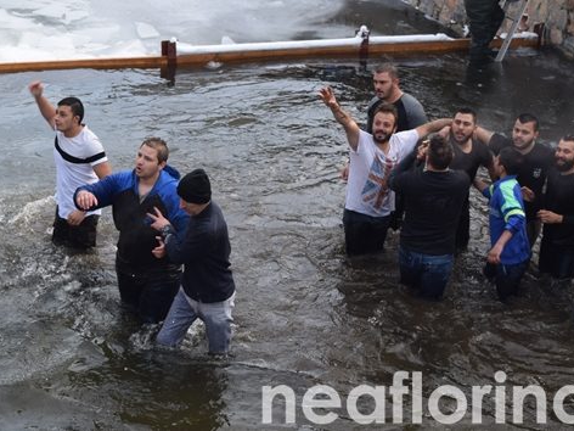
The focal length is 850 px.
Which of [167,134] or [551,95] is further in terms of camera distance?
[551,95]

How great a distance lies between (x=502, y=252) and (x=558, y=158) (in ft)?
2.82

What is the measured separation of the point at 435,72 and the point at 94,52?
5.48 metres

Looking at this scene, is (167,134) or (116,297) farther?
(167,134)

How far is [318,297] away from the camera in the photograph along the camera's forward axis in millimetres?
7283

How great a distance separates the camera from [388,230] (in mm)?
8498

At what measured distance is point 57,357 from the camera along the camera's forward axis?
630cm

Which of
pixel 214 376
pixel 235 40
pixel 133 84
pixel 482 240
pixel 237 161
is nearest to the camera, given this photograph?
pixel 214 376

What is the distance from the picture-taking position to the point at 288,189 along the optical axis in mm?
9297

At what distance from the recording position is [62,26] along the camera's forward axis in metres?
15.1

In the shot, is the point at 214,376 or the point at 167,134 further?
the point at 167,134

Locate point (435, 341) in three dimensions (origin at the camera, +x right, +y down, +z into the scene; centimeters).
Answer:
(117, 99, 667)

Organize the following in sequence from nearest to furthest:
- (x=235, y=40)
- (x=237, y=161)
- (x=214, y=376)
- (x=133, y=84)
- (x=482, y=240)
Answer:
(x=214, y=376) → (x=482, y=240) → (x=237, y=161) → (x=133, y=84) → (x=235, y=40)

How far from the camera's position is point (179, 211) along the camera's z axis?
19.3 ft

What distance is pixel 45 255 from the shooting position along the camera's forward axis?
302 inches

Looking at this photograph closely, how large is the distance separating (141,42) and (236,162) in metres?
5.68

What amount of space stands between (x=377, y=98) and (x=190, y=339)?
2.73m

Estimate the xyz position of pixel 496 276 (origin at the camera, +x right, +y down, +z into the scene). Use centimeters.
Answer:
(176, 51, 712)

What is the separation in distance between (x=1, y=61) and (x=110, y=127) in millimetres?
3117

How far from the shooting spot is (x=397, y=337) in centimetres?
670

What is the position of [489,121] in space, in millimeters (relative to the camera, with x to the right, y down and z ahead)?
(2701, -1257, 11333)

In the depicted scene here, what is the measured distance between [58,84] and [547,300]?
24.3 feet

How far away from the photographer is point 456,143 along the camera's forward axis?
714cm
